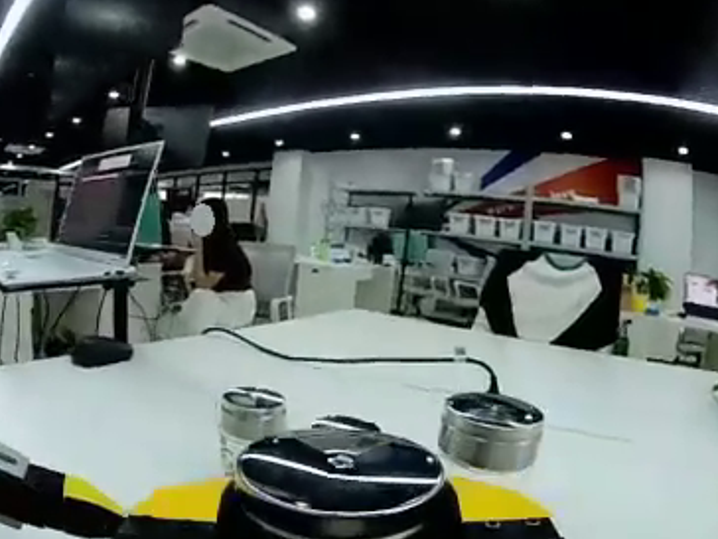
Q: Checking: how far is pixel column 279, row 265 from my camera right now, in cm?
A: 271.5 cm
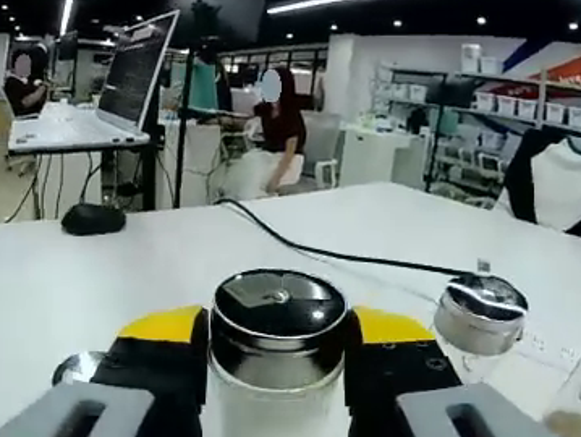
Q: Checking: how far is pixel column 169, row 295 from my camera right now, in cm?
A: 34.4 cm
